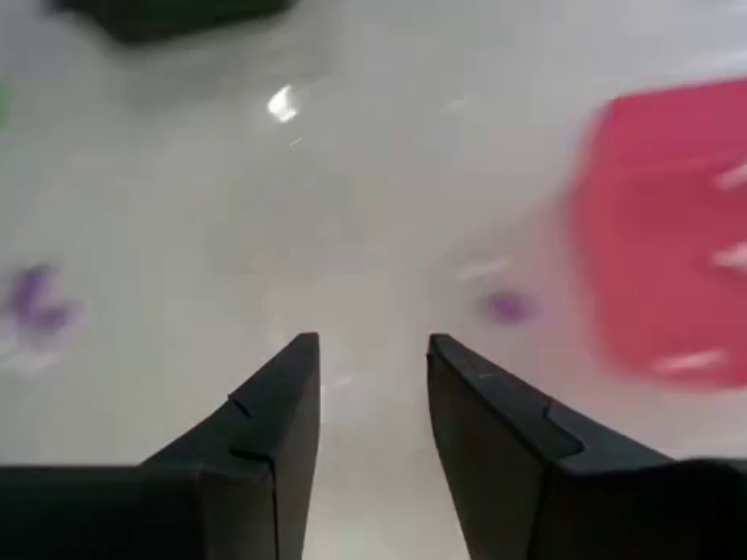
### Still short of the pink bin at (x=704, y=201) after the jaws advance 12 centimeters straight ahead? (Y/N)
Y.

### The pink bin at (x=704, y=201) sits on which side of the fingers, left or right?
Right.

